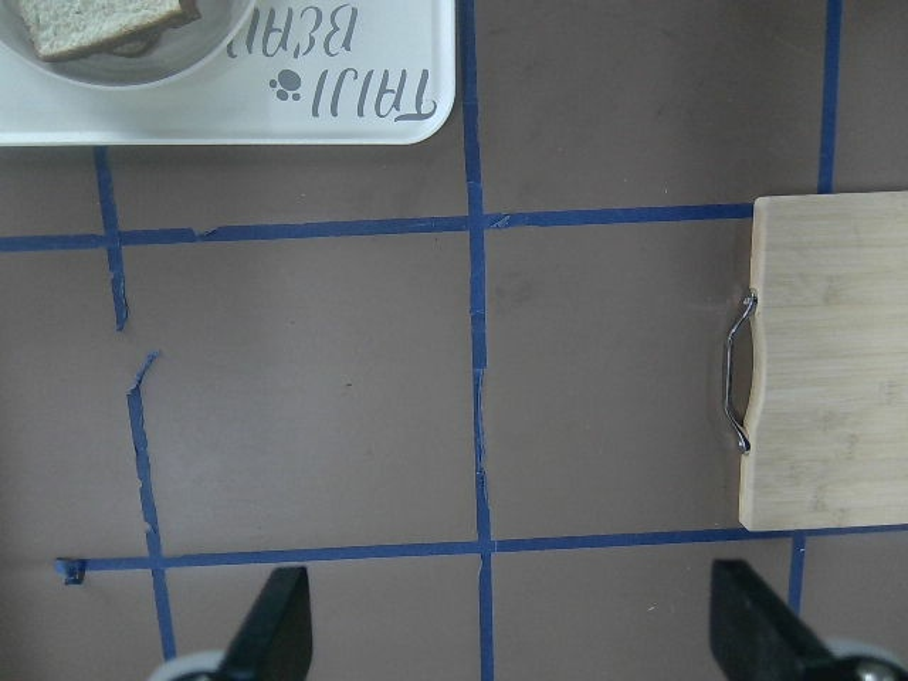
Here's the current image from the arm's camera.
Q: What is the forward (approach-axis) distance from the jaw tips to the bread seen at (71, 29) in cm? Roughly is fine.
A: Still 25cm.
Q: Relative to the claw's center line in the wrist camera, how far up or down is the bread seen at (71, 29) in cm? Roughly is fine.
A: Around 21cm up, I think.
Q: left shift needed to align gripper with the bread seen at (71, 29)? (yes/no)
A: yes
